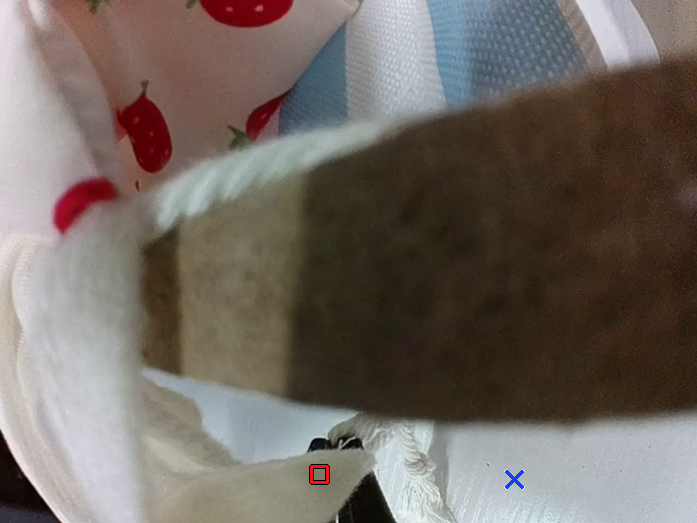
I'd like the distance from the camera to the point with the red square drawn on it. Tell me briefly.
Roughly 7 cm.
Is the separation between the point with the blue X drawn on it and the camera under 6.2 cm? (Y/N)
N
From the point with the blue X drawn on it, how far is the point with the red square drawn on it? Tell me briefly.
Roughly 8 cm.
